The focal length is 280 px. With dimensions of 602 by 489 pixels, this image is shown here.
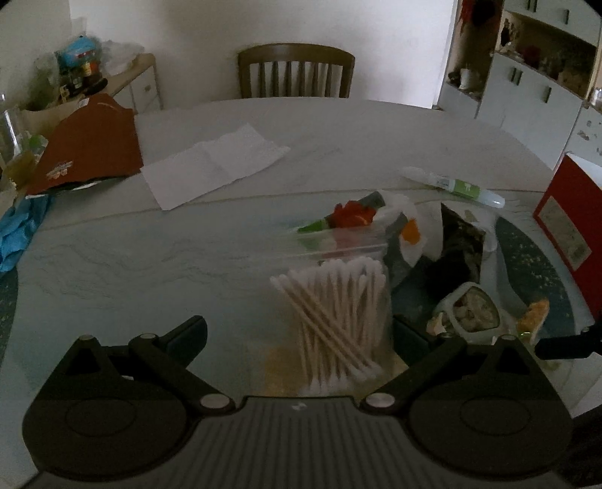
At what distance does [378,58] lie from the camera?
0.96 m

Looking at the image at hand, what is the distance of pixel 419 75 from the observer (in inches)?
40.61

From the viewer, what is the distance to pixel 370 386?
0.372 ft

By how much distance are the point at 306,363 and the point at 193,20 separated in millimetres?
1147

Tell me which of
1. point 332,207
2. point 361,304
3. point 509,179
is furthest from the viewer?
point 509,179

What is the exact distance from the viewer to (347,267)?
0.466ft

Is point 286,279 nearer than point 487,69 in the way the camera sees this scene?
Yes

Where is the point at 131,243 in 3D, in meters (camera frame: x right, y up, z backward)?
(-0.153, 0.007, -0.227)

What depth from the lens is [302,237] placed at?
17.0 centimetres

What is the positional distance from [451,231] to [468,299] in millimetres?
60

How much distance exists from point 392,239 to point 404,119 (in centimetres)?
35.9

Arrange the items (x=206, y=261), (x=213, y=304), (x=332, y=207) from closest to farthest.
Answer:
1. (x=213, y=304)
2. (x=206, y=261)
3. (x=332, y=207)

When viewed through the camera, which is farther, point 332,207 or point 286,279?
point 332,207

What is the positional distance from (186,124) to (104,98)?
6.70 inches

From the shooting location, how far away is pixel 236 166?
30.6 cm

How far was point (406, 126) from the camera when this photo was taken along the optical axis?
41.5cm

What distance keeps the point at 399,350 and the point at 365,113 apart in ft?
1.41

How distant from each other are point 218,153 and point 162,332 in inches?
9.11

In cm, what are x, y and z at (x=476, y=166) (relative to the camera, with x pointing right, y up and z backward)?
(27.0, 12.7, -35.2)

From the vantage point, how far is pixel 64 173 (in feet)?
0.82

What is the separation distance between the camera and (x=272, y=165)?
1.014ft

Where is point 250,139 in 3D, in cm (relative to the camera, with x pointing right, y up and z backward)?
(-6.3, 14.6, -34.8)

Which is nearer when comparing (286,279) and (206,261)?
(286,279)
